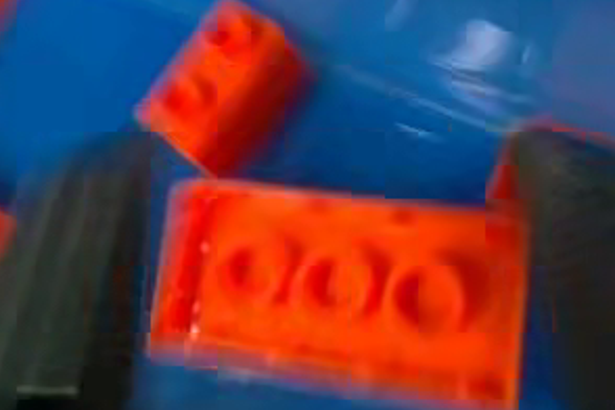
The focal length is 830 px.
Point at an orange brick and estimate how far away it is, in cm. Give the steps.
Location: (342, 293)
Edge pixels: (331, 386), (360, 200)
Apparent size = sqrt((360 - 331)^2 + (386 - 200)^2) = 188 px
Real size ≈ 2.6 cm
Depth = focal length * real size / apparent size = 830 * 2.6 / 188 = 11.5 cm
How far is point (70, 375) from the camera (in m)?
0.061
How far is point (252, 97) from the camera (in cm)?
15.4
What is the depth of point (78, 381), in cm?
6.1
